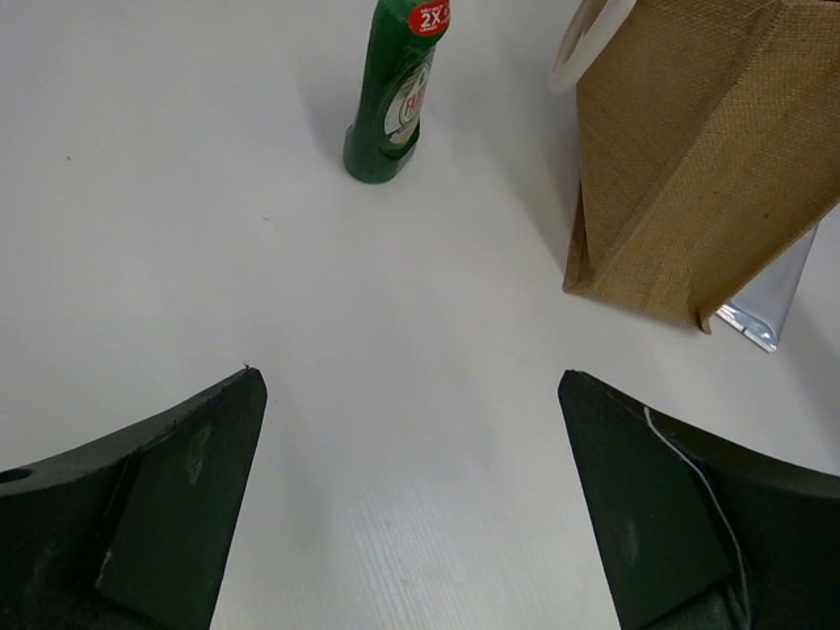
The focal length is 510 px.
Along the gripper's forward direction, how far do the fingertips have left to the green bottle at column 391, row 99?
about 291 mm
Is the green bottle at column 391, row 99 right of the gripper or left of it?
left
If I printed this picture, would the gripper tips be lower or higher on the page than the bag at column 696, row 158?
lower
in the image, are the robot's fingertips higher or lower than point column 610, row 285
lower
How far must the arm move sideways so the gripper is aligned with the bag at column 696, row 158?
right: 190 mm
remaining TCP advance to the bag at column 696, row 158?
about 231 mm
